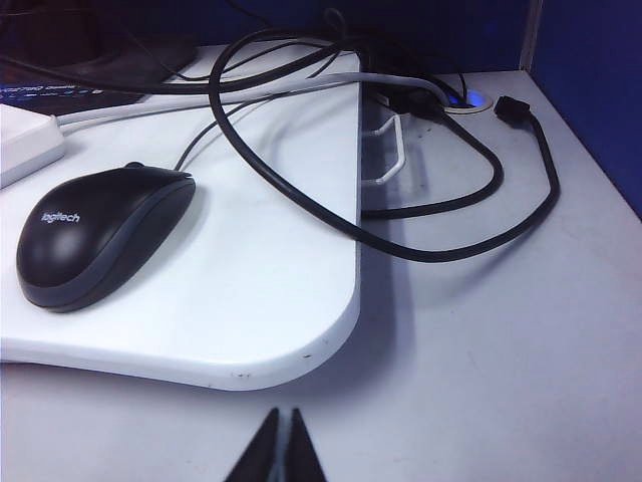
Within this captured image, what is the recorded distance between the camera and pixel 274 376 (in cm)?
18.1

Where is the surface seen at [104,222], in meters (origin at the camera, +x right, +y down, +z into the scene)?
(-0.103, -0.008, 0.212)

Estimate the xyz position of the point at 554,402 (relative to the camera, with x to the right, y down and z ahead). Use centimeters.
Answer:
(10.8, 7.7, 21.7)

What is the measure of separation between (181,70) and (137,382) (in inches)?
13.71

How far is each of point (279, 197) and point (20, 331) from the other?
5.57 inches

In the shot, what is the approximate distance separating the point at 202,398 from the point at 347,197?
132mm

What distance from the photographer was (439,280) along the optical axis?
28.7 centimetres

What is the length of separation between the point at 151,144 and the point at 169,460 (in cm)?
22.5

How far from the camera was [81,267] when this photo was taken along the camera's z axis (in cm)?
20.2

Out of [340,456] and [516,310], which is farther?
[516,310]

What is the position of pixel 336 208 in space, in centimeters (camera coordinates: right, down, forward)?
(0.5, -1.7, 25.3)

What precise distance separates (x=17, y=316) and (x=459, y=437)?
0.209 metres

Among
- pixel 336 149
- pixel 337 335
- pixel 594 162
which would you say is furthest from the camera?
pixel 594 162

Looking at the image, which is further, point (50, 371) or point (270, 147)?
point (270, 147)

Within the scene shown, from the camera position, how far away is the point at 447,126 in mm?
452

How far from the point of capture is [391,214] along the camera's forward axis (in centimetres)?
34.3

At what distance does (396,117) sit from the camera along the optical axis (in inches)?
16.04

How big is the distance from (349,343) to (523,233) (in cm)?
15.2

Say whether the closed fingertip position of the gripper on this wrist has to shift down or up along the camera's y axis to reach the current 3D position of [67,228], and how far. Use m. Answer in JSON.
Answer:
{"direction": "up", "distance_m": 0.042}

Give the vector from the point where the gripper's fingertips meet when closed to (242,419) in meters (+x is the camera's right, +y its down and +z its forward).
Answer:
(-0.032, 0.049, 0.124)

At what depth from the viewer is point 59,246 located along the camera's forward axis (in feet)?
0.665

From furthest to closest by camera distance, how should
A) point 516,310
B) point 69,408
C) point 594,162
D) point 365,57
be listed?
point 365,57 > point 594,162 > point 516,310 > point 69,408

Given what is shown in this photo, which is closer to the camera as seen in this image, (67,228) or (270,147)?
(67,228)

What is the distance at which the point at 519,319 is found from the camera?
25.8 centimetres

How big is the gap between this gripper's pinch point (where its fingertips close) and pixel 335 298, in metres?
0.105

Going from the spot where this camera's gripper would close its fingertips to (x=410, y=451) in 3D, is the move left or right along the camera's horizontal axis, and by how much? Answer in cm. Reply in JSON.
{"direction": "right", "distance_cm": 4.6}

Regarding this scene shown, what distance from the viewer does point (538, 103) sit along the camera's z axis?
0.480 metres
